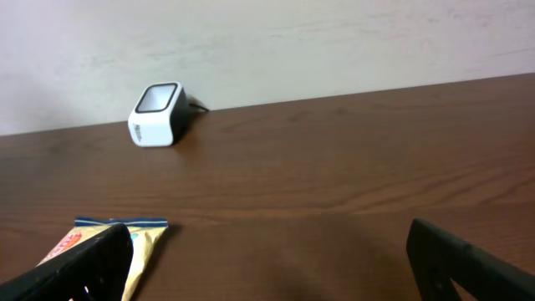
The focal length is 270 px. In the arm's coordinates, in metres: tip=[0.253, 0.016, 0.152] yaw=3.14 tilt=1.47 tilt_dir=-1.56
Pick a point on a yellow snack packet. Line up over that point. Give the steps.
Yellow snack packet: pixel (147, 228)
Going straight down, the gripper lands: below the picture
Offset right in the picture ≈ -0.155 m
Offset up in the picture ≈ 0.151 m
Picture right, in the arm's axes = (cos(yaw), sin(yaw)) = (cos(3.14), sin(3.14)) = (-1.000, 0.002)
Picture up, in the arm's axes = (-sin(yaw), cos(yaw)) = (-0.002, -1.000)
Move = offset right × picture right + offset up × picture up = -0.155 × (-1.000, 0.002) + 0.151 × (-0.002, -1.000) = (0.155, -0.151) m
Goal = tip + move = (0.253, 0.016) + (0.155, -0.151) = (0.408, -0.135) m
Distance to move = √(0.155² + (-0.151)²) = 0.216 m
Lined up before moving (within 0.02 m)? 0.216 ≥ 0.02, so no
